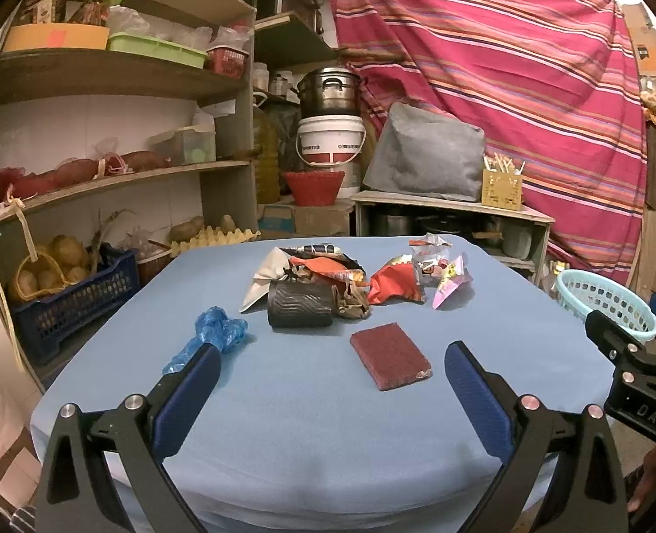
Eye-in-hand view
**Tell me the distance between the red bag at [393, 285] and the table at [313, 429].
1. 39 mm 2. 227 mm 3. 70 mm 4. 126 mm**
2

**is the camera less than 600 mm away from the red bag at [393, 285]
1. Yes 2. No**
1

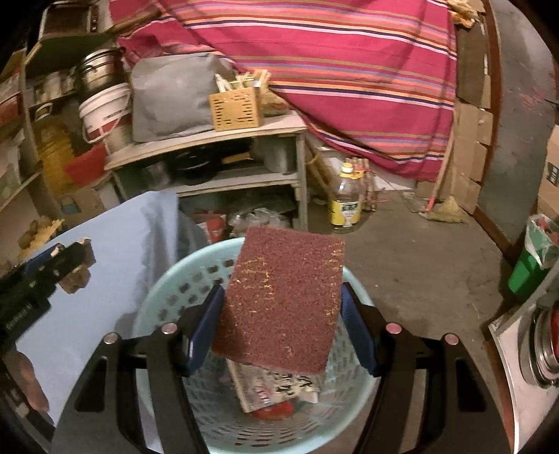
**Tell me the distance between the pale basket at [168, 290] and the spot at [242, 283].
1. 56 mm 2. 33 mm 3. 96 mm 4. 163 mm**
4

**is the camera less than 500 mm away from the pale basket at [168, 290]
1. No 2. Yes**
2

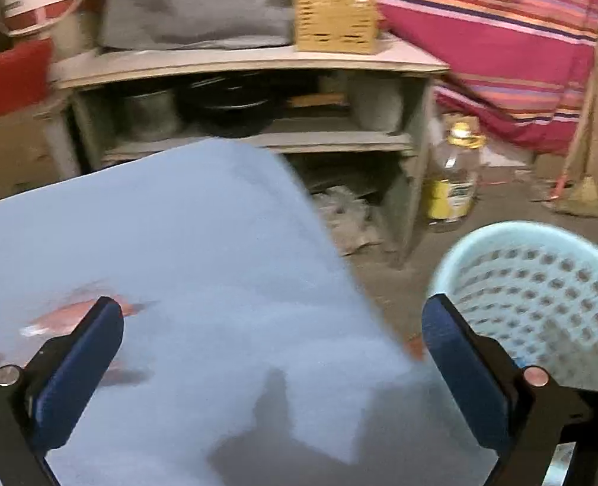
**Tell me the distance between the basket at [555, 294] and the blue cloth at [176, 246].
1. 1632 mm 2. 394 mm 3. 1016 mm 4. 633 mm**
2

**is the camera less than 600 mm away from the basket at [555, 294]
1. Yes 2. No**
1

